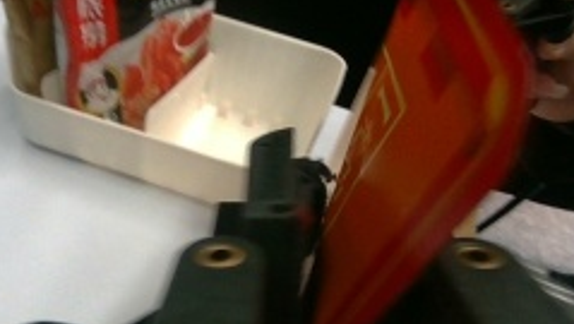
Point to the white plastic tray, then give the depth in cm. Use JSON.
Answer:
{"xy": [265, 80], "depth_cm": 45.9}

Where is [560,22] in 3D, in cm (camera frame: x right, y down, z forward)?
(10.2, -5.2, 19.7)

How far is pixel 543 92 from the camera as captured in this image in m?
0.280

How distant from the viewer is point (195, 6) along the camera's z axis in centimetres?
40.6

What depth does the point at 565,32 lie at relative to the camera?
19.8 cm

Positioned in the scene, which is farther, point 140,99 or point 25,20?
point 140,99

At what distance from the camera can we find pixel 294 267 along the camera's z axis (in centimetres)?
8.1

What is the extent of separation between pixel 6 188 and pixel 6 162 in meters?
0.031

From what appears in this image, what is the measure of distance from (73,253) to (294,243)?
0.934ft

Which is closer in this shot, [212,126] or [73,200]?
[73,200]

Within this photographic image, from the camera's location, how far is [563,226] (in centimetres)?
160.3

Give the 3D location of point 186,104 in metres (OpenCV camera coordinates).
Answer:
(-0.084, -0.048, 0.430)

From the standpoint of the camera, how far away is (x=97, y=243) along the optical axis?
0.337 metres

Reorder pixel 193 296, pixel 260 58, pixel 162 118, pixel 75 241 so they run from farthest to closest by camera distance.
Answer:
pixel 260 58
pixel 162 118
pixel 75 241
pixel 193 296

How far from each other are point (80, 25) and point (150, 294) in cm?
18.1

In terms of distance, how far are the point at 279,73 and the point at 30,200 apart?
0.223 meters

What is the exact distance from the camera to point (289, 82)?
1.492ft

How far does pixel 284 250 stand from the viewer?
8.2 cm
